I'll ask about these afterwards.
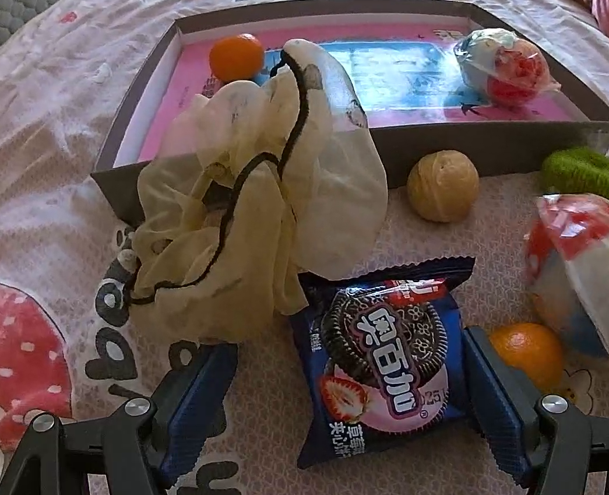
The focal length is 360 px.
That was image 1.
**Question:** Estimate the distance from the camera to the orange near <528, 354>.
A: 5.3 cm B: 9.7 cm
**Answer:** B

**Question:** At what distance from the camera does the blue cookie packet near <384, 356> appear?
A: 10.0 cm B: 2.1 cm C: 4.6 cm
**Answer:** A

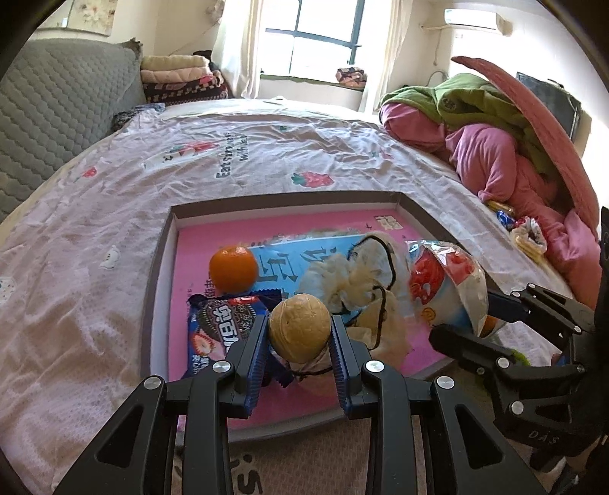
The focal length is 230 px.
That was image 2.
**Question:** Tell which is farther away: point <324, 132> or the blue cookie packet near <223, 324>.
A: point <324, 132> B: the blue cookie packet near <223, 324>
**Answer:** A

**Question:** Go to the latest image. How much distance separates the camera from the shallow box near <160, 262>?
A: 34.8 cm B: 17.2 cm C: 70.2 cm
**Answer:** B

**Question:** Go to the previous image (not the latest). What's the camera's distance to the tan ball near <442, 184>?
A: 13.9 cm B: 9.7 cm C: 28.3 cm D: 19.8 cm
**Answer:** A

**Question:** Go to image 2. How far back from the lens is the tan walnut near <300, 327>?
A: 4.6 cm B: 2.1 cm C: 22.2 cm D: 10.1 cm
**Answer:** D

